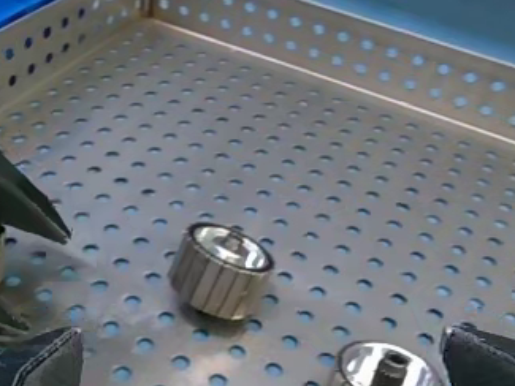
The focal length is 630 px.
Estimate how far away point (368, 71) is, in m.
0.363
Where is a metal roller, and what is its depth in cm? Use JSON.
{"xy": [221, 269], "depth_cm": 22.3}
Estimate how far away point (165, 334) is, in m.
0.231
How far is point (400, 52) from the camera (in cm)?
35.1
